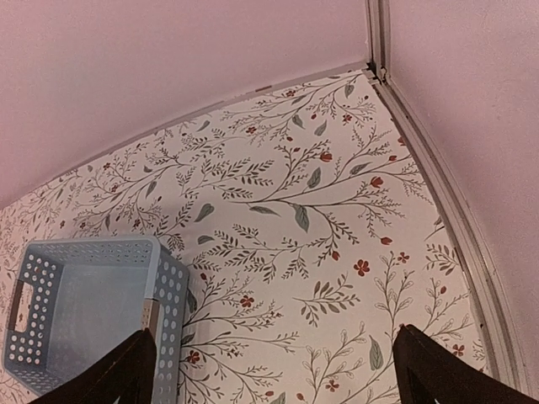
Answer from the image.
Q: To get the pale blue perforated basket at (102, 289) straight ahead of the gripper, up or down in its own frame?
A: Move the gripper down.
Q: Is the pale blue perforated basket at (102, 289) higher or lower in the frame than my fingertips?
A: The pale blue perforated basket at (102, 289) is higher in the frame.
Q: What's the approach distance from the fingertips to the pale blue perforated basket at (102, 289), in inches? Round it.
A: About 8 inches along the axis.
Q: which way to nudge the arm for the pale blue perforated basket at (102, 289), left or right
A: Left, as far as I can tell.
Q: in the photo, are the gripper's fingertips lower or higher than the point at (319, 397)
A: The gripper's fingertips are higher in the photo.
